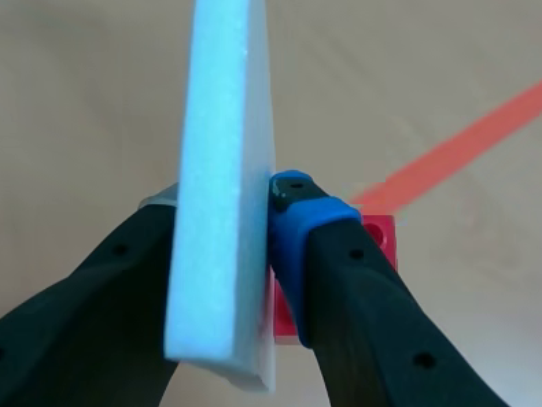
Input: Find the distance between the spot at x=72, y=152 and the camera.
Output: Approx. 30.6 cm.
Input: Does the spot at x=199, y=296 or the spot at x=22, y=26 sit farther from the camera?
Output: The spot at x=22, y=26.
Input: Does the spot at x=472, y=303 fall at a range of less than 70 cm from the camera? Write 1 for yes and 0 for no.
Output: 1
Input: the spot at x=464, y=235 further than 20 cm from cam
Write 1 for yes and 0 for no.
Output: 1
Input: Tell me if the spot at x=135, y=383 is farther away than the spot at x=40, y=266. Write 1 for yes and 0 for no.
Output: 0
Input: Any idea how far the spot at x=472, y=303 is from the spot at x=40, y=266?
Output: Approx. 22.4 cm.
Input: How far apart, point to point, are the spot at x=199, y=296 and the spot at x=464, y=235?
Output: Approx. 26.9 cm.
